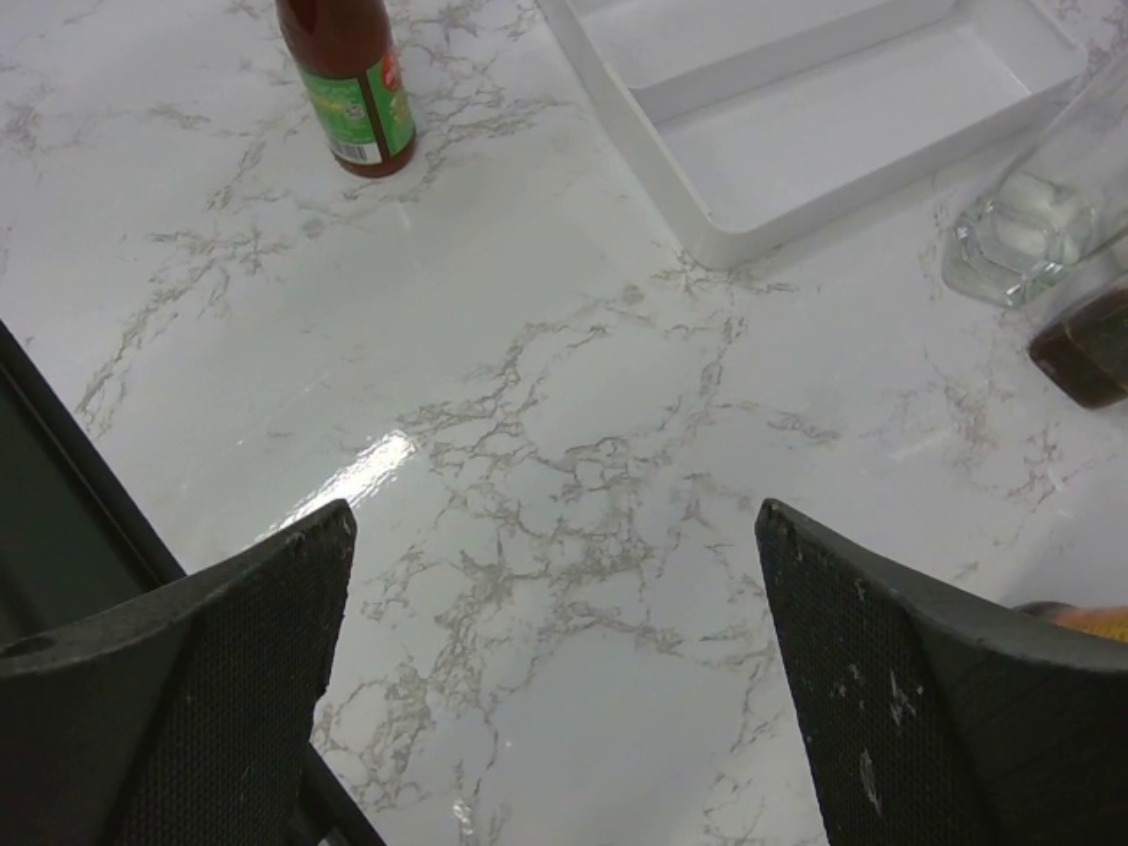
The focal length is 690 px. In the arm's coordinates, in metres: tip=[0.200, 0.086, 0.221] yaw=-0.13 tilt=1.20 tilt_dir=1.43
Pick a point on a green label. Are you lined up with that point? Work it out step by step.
Green label: pixel (385, 78)
Going straight down, the gripper lands at: (542, 601)
Error right in the picture: about -0.084 m
Error up in the picture: about 0.260 m
Picture right, in the arm's axes = (cos(yaw), sin(yaw)) = (cos(-0.13), sin(-0.13)) = (0.992, -0.130)
Picture up, in the arm's axes = (-sin(yaw), cos(yaw)) = (0.130, 0.992)
Move = error right * picture right + error up * picture up = -0.084 * (0.992, -0.130) + 0.260 * (0.130, 0.992) = (-0.050, 0.269) m
Goal = tip + move = (0.200, 0.086) + (-0.050, 0.269) = (0.150, 0.355) m
Length of the move = sqrt((-0.050)^2 + 0.269^2) = 0.274 m
Lined up (within 0.02 m)? 0.274 >= 0.02, so no
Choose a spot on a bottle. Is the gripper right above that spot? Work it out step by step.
Bottle: pixel (339, 39)
Going straight down, the gripper lands at: (542, 601)
Error right in the picture: about -0.098 m
Error up in the picture: about 0.251 m
Picture right, in the arm's axes = (cos(yaw), sin(yaw)) = (cos(-0.13), sin(-0.13)) = (0.992, -0.130)
Picture up, in the arm's axes = (-sin(yaw), cos(yaw)) = (0.130, 0.992)
Move = error right * picture right + error up * picture up = -0.098 * (0.992, -0.130) + 0.251 * (0.130, 0.992) = (-0.065, 0.262) m
Goal = tip + move = (0.200, 0.086) + (-0.065, 0.262) = (0.135, 0.348) m
Length of the move = sqrt((-0.065)^2 + 0.262^2) = 0.270 m
Lined up (within 0.02 m)? 0.270 >= 0.02, so no
